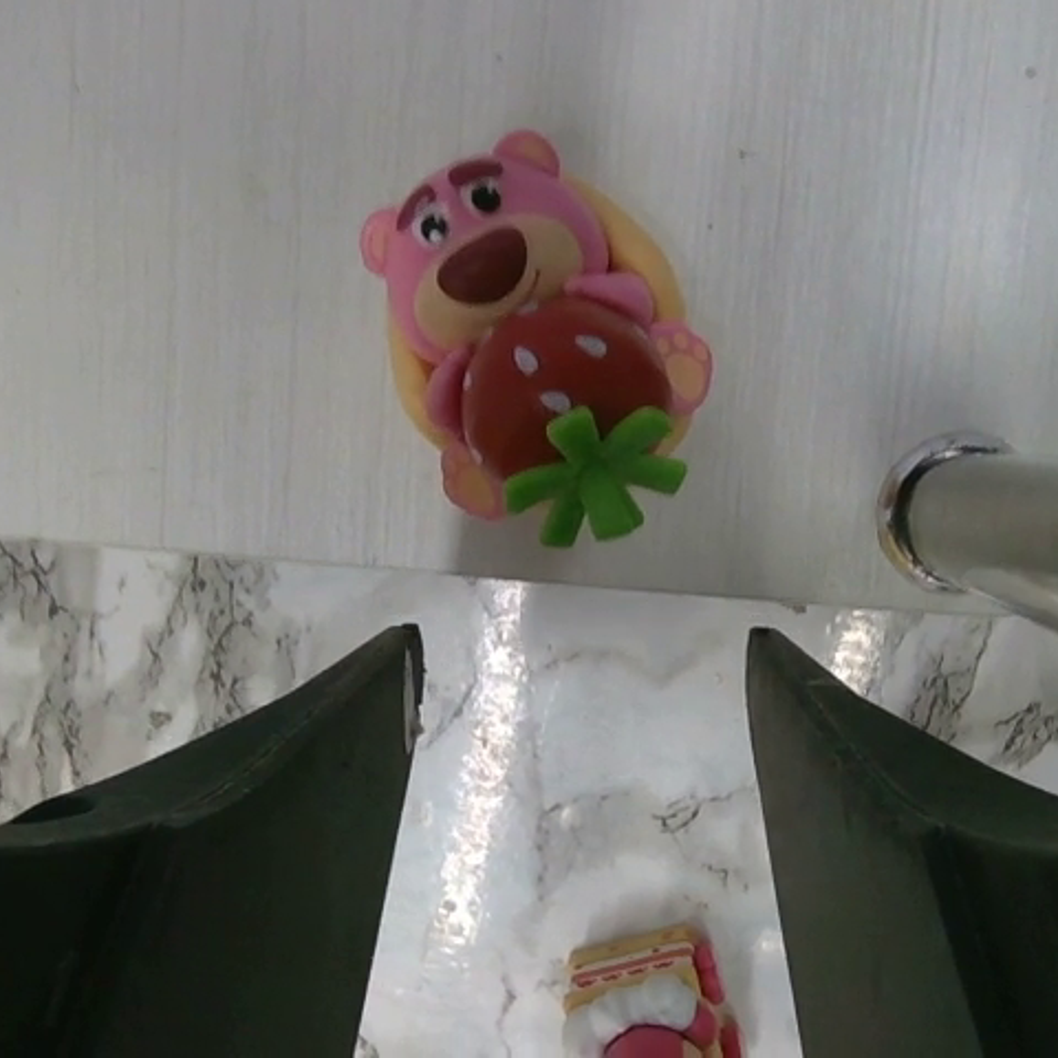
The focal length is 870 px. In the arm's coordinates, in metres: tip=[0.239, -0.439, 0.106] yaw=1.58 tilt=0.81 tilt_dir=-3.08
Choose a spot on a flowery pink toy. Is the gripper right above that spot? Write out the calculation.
Flowery pink toy: at (508, 263)
Spot straight below the gripper: (612, 587)
Error right in the picture ≈ -0.009 m
Error up in the picture ≈ 0.061 m
Picture right, in the arm's axes = (cos(yaw), sin(yaw)) = (cos(1.58), sin(1.58)) = (-0.009, 1.000)
Picture up, in the arm's axes = (-sin(yaw), cos(yaw)) = (-1.000, -0.009)
Move = error right × picture right + error up × picture up = -0.009 × (-0.009, 1.000) + 0.061 × (-1.000, -0.009) = (-0.061, -0.010) m
Target = tip + move = (0.239, -0.439) + (-0.061, -0.010) = (0.178, -0.449) m
Distance to move = √((-0.061)² + (-0.010)²) = 0.062 m
Lined up (within 0.02 m)? 0.062 ≥ 0.02, so no
